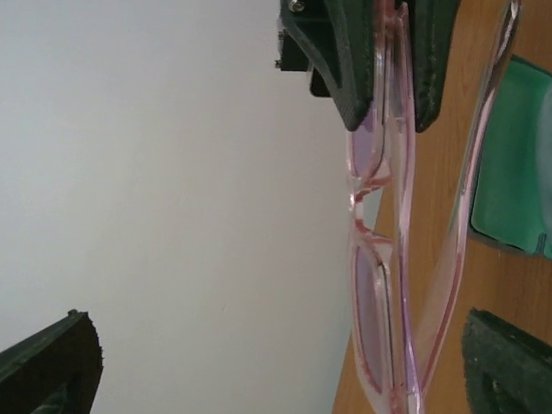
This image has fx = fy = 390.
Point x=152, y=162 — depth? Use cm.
Looks like 61.1 cm.
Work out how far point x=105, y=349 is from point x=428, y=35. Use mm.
It's about 572 mm.
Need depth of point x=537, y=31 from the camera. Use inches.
Approximately 15.9 in.
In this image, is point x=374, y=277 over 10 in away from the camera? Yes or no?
no
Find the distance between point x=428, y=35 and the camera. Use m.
Its depth is about 0.122 m.
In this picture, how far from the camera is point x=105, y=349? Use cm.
The depth is 54.8 cm.
